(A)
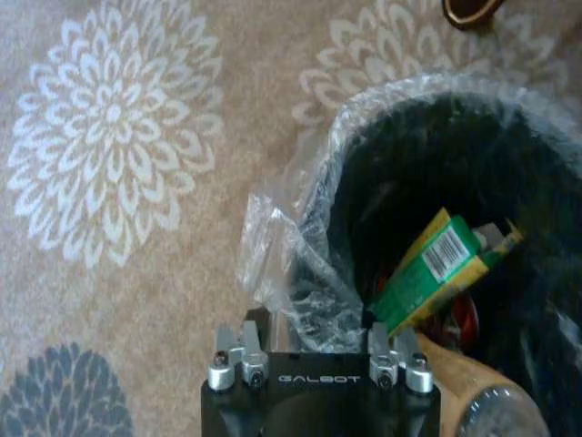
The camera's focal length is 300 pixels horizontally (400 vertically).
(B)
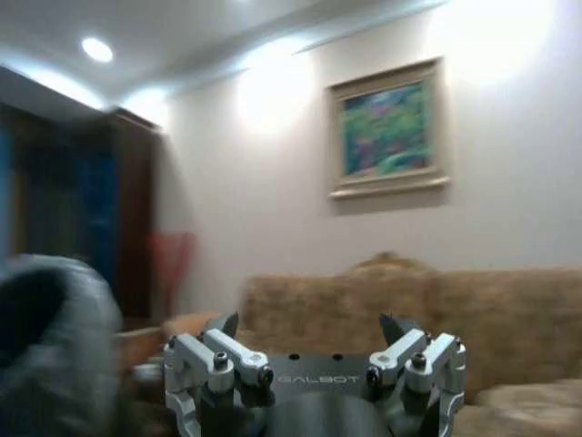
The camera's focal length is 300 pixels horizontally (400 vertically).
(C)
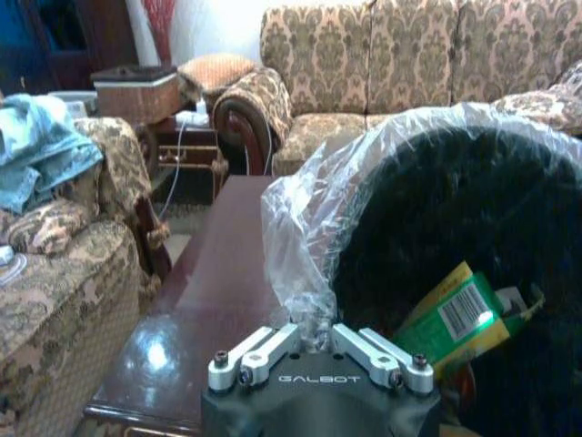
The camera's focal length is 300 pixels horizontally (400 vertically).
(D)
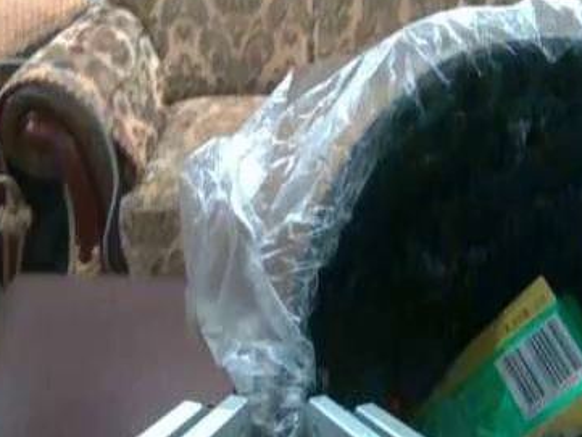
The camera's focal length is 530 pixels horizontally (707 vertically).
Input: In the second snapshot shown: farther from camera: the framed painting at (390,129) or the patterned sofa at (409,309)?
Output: the framed painting
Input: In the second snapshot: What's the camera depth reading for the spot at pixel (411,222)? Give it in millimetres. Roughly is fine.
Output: 2064 mm
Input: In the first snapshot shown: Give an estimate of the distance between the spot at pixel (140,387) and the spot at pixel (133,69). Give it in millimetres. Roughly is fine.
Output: 471 mm
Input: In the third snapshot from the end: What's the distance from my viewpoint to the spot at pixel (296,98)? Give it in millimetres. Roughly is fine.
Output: 2482 mm
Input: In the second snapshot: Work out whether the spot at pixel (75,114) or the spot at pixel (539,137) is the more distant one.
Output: the spot at pixel (75,114)
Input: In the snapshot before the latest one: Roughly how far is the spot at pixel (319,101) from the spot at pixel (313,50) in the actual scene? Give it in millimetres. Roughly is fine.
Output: 258 mm
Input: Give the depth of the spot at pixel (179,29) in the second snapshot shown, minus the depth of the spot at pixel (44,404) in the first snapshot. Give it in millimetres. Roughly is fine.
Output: 2115 mm
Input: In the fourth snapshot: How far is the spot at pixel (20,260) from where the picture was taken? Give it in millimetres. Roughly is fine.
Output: 1519 mm
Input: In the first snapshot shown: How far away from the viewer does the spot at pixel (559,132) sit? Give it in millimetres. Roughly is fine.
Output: 224 mm
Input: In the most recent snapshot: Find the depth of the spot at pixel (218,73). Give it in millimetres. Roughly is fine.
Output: 1850 mm
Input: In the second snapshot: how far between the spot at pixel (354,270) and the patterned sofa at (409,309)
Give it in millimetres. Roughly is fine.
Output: 391 mm
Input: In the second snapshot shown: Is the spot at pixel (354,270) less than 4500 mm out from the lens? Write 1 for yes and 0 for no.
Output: 1
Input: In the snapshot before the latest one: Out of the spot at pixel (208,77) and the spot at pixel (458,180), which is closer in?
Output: the spot at pixel (458,180)
